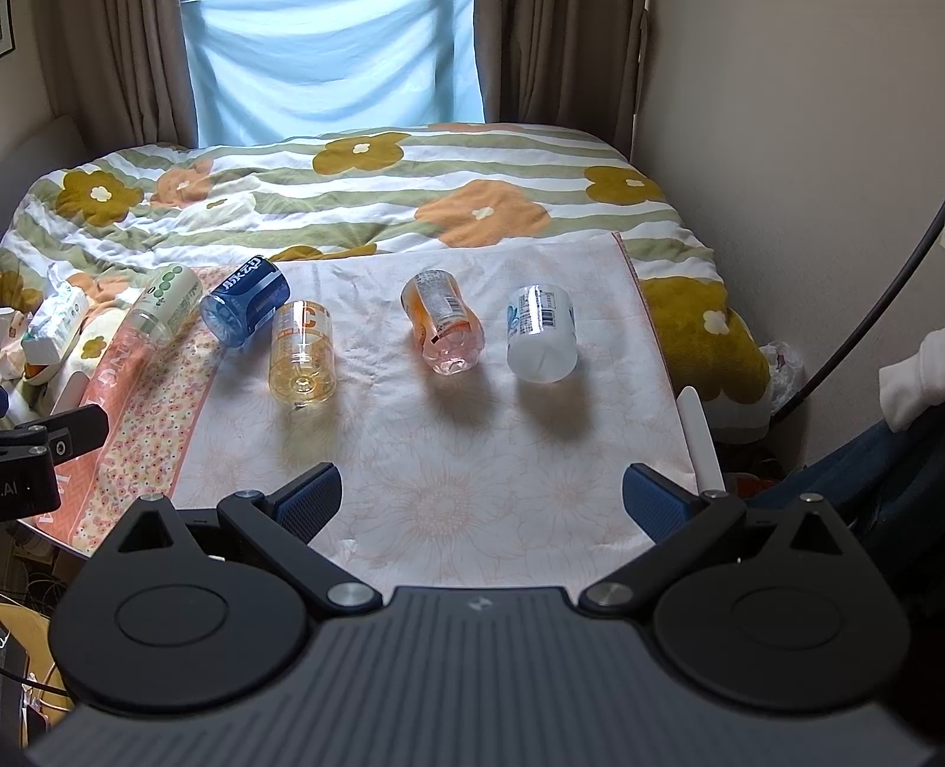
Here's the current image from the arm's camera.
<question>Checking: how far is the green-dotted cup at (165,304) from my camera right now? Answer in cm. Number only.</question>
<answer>38.7</answer>
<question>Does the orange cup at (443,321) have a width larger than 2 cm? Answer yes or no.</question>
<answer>Yes</answer>
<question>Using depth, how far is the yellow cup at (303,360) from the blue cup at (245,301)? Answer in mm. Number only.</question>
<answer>117</answer>
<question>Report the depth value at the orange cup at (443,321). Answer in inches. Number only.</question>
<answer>14.2</answer>
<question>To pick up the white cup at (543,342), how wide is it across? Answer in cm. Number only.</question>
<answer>5.7</answer>
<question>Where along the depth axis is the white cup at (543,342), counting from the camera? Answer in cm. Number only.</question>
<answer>35.6</answer>
